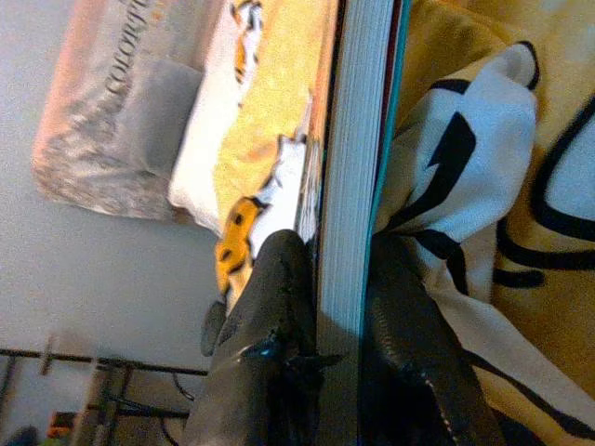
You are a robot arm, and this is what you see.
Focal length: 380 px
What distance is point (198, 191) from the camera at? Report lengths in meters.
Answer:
Depth: 0.738m.
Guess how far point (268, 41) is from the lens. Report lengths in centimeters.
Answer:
Roughly 38.2cm.
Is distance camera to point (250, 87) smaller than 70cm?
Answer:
yes
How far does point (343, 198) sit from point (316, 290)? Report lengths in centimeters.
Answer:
Around 1.8cm.
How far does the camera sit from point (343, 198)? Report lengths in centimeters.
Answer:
Estimated at 6.7cm.
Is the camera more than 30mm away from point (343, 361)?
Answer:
yes
